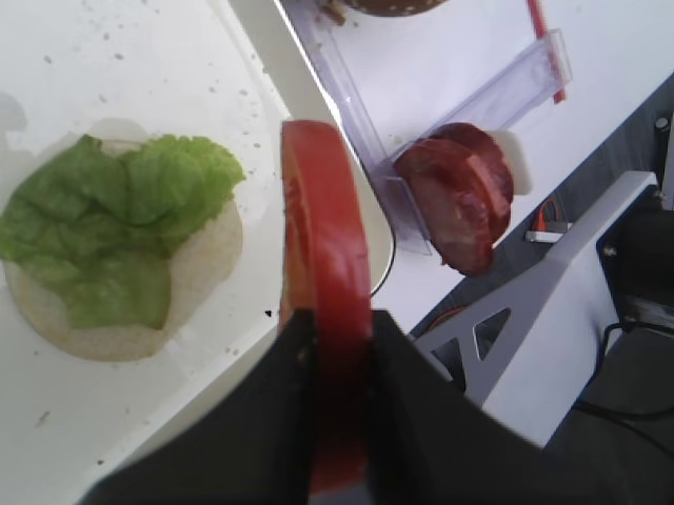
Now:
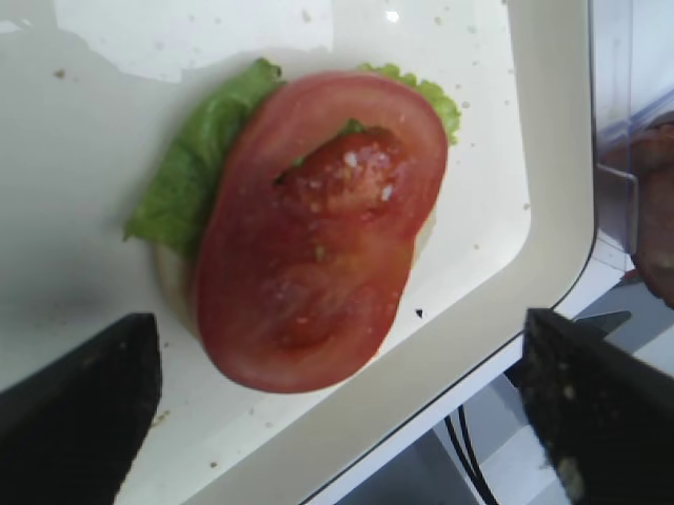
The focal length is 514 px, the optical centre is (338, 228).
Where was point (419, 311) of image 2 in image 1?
[268, 312]
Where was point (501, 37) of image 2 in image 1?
[271, 95]
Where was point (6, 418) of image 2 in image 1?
on the gripper
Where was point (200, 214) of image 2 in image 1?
[32, 239]
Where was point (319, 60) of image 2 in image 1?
[120, 127]
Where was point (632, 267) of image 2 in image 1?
[434, 250]
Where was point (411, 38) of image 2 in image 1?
[193, 104]
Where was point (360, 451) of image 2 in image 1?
hidden
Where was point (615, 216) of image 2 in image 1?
[407, 212]
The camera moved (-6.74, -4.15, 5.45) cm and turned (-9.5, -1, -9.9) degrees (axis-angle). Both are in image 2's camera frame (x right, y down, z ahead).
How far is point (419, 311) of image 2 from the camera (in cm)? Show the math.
In image 1: (268, 312)
Lens distortion: small
With the camera's turn undone = (268, 312) rotated by (9.5, 1, 9.9) degrees = (272, 214)
Shift in x = 272 - 419 = -147 px
Pixels from centre = 272 - 338 = -66 px
Depth = (focal length · move right - pixels from centre · move ahead) / shift = (514 · (-6.74) - (-66) · 5.45) / (-147) = (-3464.36 - (-359.7)) / (-147) = -3104.66 / (-147) = 21.1 cm
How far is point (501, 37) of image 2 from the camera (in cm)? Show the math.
In image 1: (271, 95)
Lens distortion: small
With the camera's turn undone = (271, 95) rotated by (9.5, 1, 9.9) degrees = (309, -10)
Shift in x = 309 - 501 = -192 px
Pixels from centre = 309 - 338 = -29 px
Depth = (focal length · move right - pixels from centre · move ahead) / shift = (514 · (-6.74) - (-29) · 5.45) / (-192) = (-3464.36 - (-158.05)) / (-192) = -3306.31 / (-192) = 17.2 cm
